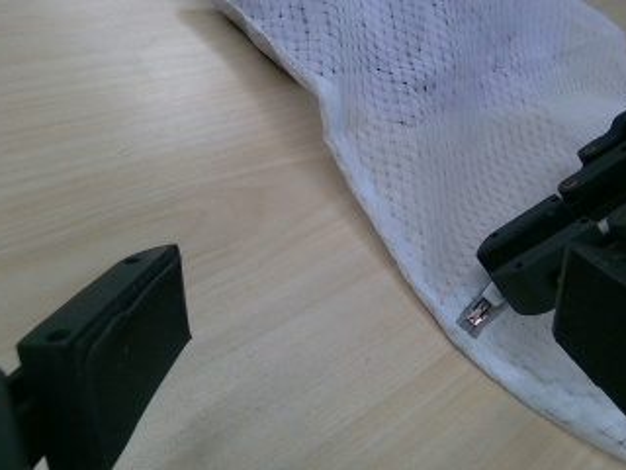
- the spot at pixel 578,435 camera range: 16.6 centimeters
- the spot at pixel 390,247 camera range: 19.7 centimeters
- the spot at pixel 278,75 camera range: 25.6 centimeters
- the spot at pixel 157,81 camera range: 23.3 centimeters
